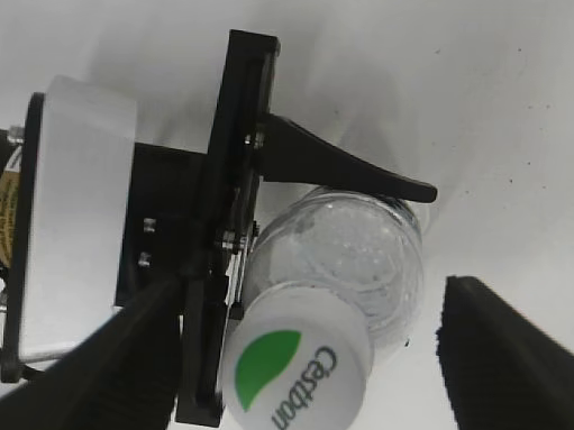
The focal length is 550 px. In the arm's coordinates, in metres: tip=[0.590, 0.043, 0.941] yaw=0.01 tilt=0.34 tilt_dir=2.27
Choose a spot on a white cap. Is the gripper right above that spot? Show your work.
White cap: pixel (298, 355)
Going straight down, the gripper lands at: (311, 321)
Gap right in the image ≈ -0.002 m
Gap up in the image ≈ -0.005 m
Image right, in the arm's axes = (cos(yaw), sin(yaw)) = (cos(0.01), sin(0.01)) = (1.000, 0.010)
Image up, in the arm's axes = (-sin(yaw), cos(yaw)) = (-0.010, 1.000)
Move = gap right × image right + gap up × image up = -0.002 × (1.000, 0.010) + (-0.005) × (-0.010, 1.000) = (-0.002, -0.005) m
New position = tip + move = (0.590, 0.043) + (-0.002, -0.005) = (0.588, 0.038) m
Length of the move = √((-0.002)² + (-0.005)²) = 0.005 m
Lined up (within 0.02 m)? 0.005 < 0.02, so yes
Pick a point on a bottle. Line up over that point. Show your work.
Bottle: pixel (288, 398)
Going straight down, the gripper lands at: (311, 321)
Gap right in the image ≈ -0.003 m
Gap up in the image ≈ -0.014 m
Image right, in the arm's axes = (cos(yaw), sin(yaw)) = (cos(0.01), sin(0.01)) = (1.000, 0.010)
Image up, in the arm's axes = (-sin(yaw), cos(yaw)) = (-0.010, 1.000)
Move = gap right × image right + gap up × image up = -0.003 × (1.000, 0.010) + (-0.014) × (-0.010, 1.000) = (-0.003, -0.014) m
New position = tip + move = (0.590, 0.043) + (-0.003, -0.014) = (0.587, 0.029) m
Length of the move = √((-0.003)² + (-0.014)²) = 0.014 m
Lined up before moving (within 0.02 m)? 0.014 < 0.02, so yes
